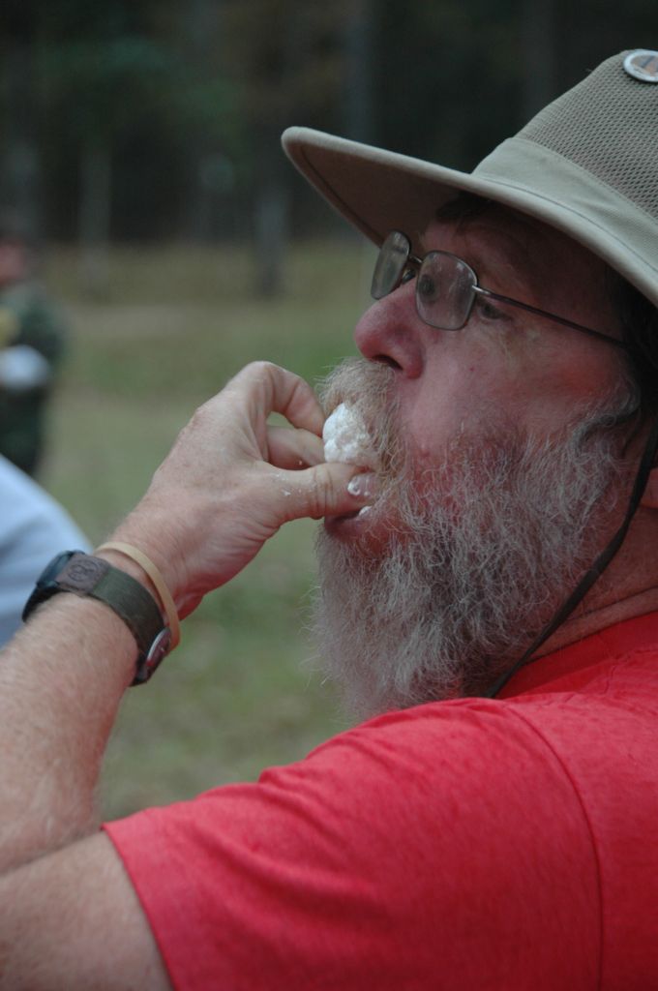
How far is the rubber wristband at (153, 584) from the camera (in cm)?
197.0
